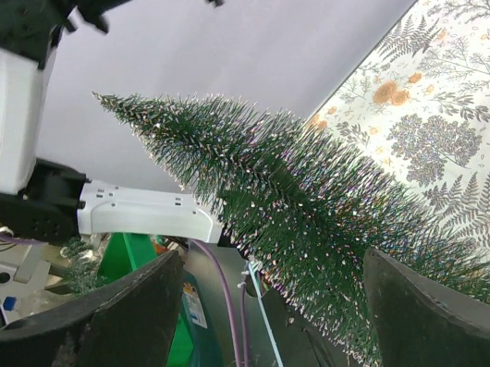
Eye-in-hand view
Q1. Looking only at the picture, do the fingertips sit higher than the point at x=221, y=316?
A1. Yes.

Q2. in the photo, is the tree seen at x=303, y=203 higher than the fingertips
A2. Yes.

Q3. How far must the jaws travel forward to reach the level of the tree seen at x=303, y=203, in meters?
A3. 0.050 m or so.

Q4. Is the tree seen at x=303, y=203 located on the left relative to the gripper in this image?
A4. no

